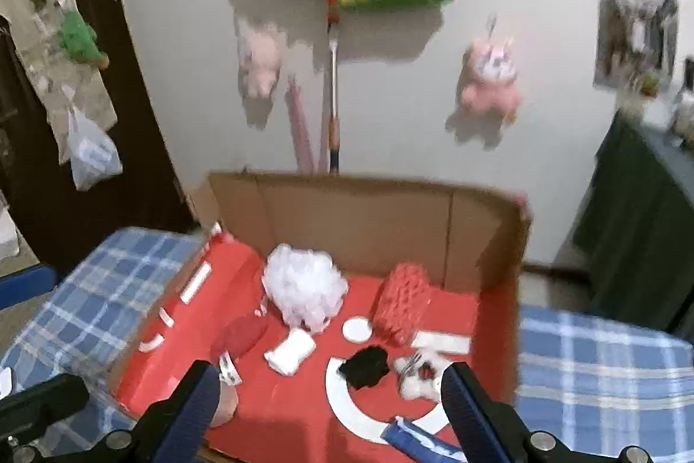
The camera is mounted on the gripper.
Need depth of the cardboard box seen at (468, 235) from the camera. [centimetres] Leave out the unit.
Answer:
34.5
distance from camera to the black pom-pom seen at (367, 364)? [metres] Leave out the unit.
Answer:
0.323
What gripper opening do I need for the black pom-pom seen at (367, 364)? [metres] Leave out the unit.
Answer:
0.045
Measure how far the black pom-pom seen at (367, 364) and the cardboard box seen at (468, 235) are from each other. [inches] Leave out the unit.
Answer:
6.4
